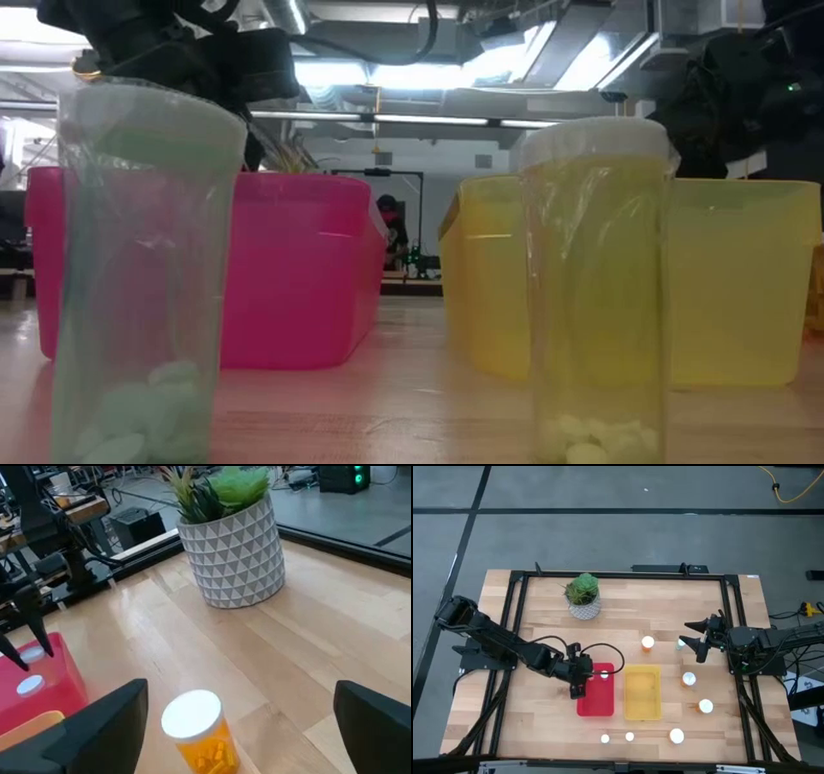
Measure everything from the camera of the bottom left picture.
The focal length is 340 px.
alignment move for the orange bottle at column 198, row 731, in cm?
2.0 left, then 8.3 down

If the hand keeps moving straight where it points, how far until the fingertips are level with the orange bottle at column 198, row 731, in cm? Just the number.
9.4

